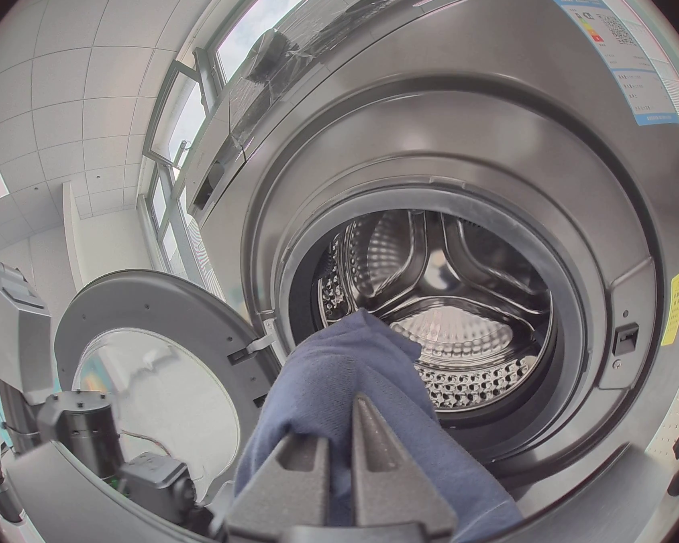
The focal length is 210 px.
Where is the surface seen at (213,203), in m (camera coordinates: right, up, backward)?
(-0.184, 0.102, -0.269)

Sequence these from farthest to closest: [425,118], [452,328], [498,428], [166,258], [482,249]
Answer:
1. [166,258]
2. [452,328]
3. [482,249]
4. [498,428]
5. [425,118]

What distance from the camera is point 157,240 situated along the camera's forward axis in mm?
2790

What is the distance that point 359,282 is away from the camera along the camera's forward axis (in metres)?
0.54

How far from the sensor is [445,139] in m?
0.11

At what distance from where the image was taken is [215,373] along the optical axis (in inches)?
9.53

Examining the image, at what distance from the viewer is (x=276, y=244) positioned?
0.23 metres

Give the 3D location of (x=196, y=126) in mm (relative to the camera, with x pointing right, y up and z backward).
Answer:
(-1319, 1380, -1459)

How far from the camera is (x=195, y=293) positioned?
25.3 centimetres

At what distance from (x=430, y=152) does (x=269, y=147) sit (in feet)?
0.49

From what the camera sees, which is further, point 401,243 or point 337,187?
point 401,243

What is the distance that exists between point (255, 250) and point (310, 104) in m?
0.18

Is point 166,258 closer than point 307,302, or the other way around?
point 307,302

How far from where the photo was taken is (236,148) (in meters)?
0.20

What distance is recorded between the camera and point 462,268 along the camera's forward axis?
37.1cm

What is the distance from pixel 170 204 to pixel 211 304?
2829 millimetres

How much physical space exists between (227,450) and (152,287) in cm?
26.9

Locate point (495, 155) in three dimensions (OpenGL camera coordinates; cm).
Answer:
(9.5, 7.2, -9.9)

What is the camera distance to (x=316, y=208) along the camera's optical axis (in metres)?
0.18

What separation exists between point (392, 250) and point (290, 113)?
0.36 m

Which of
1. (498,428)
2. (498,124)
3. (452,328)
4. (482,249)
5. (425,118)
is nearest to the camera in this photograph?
(498,124)

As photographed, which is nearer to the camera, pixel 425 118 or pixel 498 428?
pixel 425 118

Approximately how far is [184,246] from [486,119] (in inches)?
114.26
